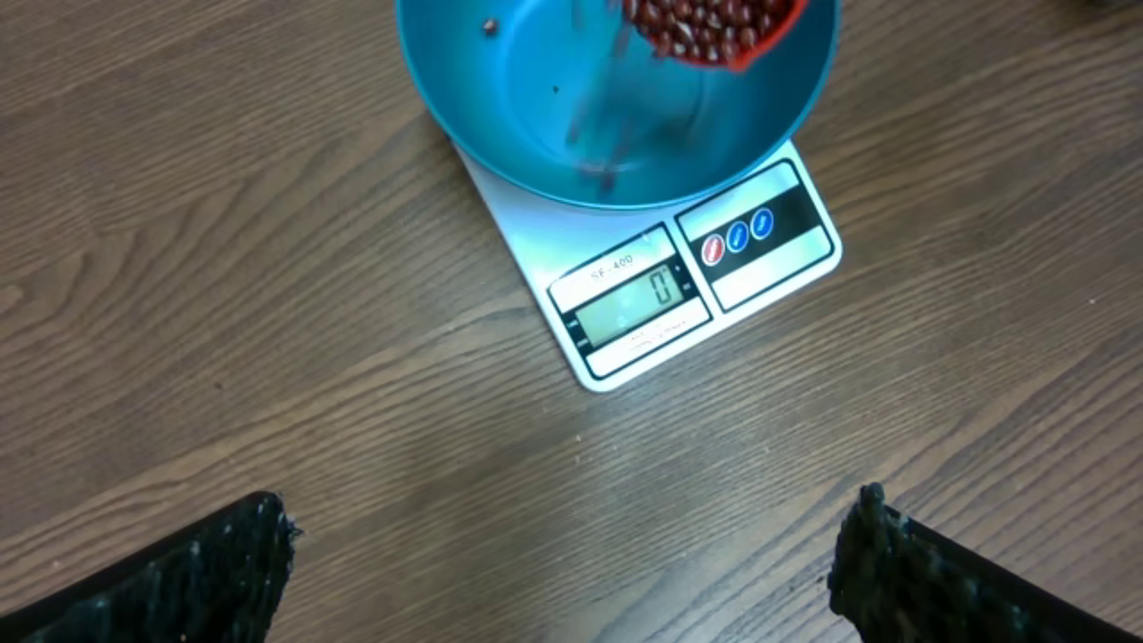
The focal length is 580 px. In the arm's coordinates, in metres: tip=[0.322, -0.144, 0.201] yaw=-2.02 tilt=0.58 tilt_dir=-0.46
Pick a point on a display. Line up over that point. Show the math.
Display: at (625, 304)
Spot straight below the gripper: (566, 436)
Offset right in the picture ~ 0.028 m
Offset up in the picture ~ 0.067 m
Picture right, in the arm's axes = (cos(yaw), sin(yaw)) = (cos(-2.02), sin(-2.02)) = (-0.434, -0.901)
Picture up, in the arm's axes = (-sin(yaw), cos(yaw)) = (0.901, -0.434)
Move = offset right * picture right + offset up * picture up = 0.028 * (-0.434, -0.901) + 0.067 * (0.901, -0.434) = (0.048, -0.054) m
Target = tip + move = (0.322, -0.144) + (0.048, -0.054) = (0.370, -0.198) m
Distance to move = sqrt(0.048**2 + (-0.054)**2) = 0.072 m
Already lined up (within 0.02 m)? 0.072 >= 0.02, so no
